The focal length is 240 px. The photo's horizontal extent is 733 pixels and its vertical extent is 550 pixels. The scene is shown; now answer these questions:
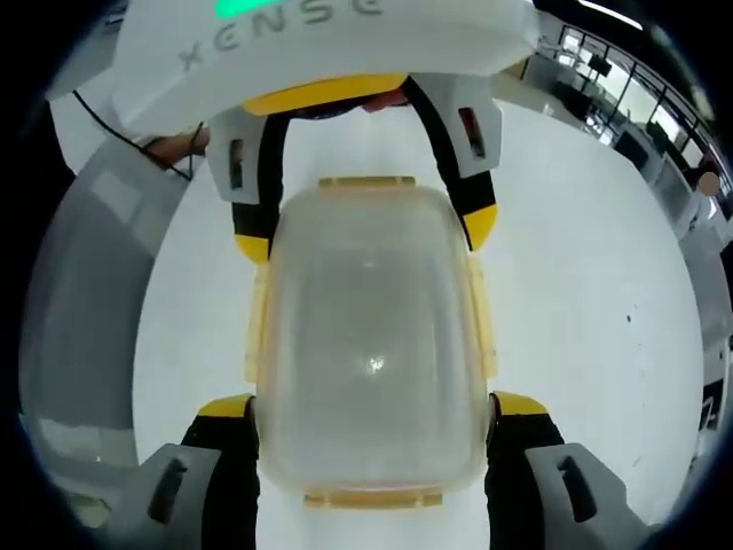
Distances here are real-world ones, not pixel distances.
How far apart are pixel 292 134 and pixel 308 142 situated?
0.042 meters

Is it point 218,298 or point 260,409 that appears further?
point 218,298

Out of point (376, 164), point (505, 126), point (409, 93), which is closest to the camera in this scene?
point (409, 93)

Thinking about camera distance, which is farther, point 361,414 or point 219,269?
point 219,269

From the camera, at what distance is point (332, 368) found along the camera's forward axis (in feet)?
0.278

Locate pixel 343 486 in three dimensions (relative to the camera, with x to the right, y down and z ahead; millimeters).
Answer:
(-10, 76, 66)

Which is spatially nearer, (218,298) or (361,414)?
(361,414)

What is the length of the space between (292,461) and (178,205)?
34.7cm

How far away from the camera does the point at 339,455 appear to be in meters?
0.071

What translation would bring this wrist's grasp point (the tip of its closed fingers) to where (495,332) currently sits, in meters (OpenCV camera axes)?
(0.090, -0.014, 0.048)

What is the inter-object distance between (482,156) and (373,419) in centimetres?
11.1

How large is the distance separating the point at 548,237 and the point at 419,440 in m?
0.254

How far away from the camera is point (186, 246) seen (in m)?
0.217

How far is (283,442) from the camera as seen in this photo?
73mm

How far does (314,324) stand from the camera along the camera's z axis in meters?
0.092

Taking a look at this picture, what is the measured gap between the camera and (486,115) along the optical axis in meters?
0.067

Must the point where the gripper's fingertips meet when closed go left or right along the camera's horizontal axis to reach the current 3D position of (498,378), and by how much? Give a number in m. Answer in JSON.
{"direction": "right", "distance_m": 0.090}

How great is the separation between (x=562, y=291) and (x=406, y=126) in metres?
0.293

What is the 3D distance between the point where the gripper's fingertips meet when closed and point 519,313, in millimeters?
134

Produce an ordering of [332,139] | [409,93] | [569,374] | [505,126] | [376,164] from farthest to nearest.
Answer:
[505,126] → [332,139] → [376,164] → [569,374] → [409,93]

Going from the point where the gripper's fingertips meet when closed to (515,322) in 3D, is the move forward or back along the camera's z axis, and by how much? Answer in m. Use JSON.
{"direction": "forward", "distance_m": 0.051}

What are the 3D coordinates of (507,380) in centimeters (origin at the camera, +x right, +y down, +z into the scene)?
(11.0, 7.9, 16.0)

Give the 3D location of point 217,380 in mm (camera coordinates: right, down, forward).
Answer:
(-128, 83, 162)

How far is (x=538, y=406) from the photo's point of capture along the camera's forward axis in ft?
0.242

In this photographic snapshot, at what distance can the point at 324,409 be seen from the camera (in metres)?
0.078

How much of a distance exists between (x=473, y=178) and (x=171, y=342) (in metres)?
0.274

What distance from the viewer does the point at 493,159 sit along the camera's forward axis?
82 mm
